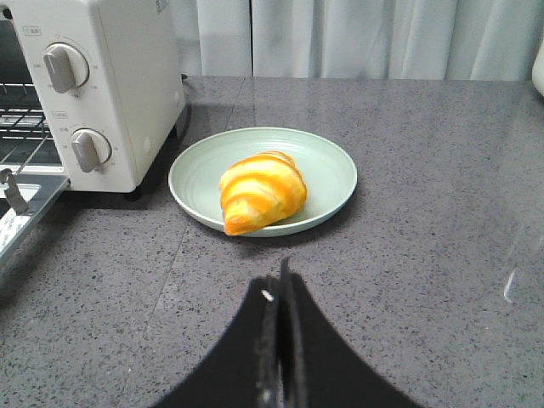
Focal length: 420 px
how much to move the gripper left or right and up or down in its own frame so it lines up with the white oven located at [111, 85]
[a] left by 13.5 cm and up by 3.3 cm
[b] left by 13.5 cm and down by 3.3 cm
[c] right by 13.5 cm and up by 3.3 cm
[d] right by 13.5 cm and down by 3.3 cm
[a]
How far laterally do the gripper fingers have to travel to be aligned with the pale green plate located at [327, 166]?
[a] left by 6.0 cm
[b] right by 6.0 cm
[b]
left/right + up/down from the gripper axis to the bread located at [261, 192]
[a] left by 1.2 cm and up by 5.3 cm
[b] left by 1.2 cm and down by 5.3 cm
[b]
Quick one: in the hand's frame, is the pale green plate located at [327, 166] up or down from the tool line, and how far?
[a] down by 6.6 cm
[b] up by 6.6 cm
[a]
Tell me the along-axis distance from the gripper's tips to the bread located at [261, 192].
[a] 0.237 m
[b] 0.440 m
[a]
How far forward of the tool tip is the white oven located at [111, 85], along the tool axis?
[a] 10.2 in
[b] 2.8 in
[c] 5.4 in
[a]
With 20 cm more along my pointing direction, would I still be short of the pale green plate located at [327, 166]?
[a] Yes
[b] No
[a]
